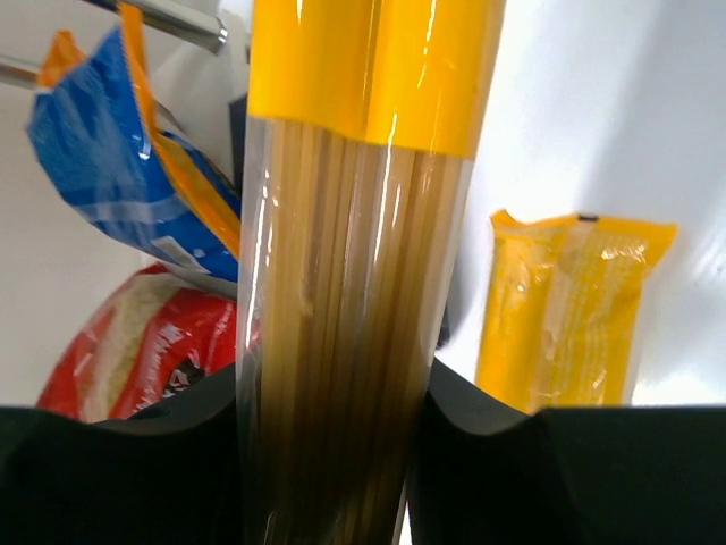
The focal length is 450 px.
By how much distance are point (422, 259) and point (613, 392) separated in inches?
7.72

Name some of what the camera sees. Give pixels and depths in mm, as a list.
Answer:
- spaghetti pack (345, 227): 75 mm
- blue bag (125, 170): 274 mm

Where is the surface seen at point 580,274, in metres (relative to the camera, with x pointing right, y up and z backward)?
(0.109, 0.001, -0.223)

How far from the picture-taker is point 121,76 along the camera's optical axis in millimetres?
245

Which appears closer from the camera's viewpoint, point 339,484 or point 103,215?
point 339,484

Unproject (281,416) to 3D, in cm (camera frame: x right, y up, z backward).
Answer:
(-1.5, -2.5, -8.0)

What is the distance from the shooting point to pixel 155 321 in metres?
0.314

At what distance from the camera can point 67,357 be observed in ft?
1.262

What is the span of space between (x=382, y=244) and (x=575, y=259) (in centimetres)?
18.3

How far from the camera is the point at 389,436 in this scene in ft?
0.281

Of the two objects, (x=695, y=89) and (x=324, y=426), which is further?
(x=695, y=89)

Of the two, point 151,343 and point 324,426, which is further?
point 151,343

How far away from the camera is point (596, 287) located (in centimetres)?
22.0

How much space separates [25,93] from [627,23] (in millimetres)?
495

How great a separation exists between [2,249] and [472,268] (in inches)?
20.70

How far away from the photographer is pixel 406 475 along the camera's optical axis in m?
0.091

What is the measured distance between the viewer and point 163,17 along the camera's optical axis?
12.91 inches

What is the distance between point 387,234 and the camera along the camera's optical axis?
0.075m
